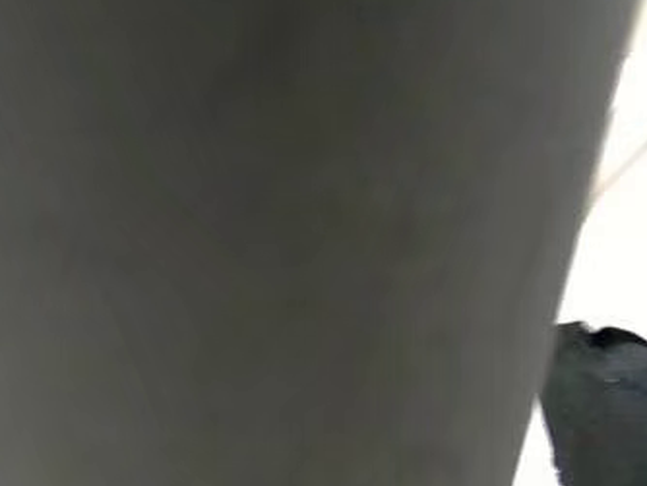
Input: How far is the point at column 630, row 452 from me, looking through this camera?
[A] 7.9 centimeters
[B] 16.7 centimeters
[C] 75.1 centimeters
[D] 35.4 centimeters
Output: A
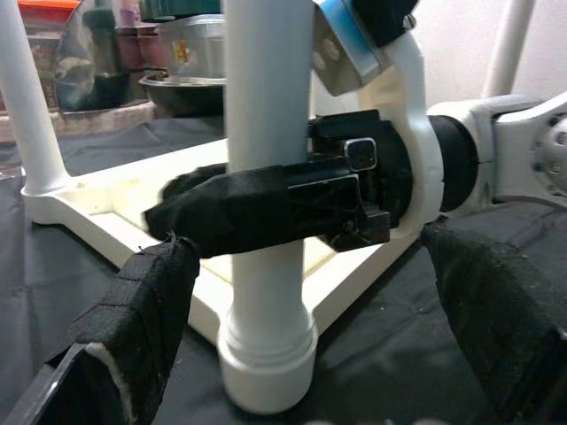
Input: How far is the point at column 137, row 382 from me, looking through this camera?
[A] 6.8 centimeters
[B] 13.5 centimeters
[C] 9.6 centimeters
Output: A
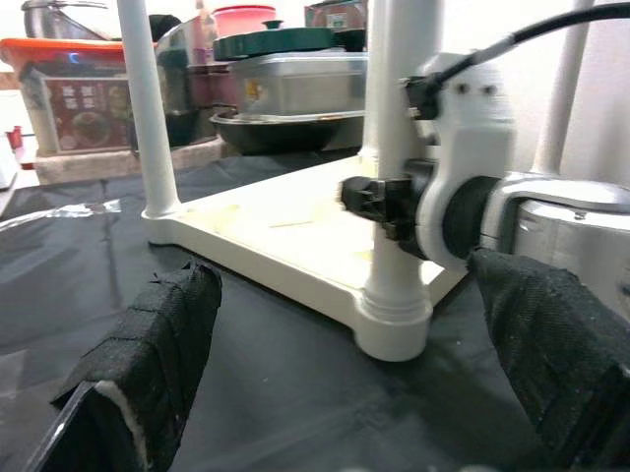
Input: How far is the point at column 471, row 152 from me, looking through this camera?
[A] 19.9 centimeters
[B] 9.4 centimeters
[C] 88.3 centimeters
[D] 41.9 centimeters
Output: A
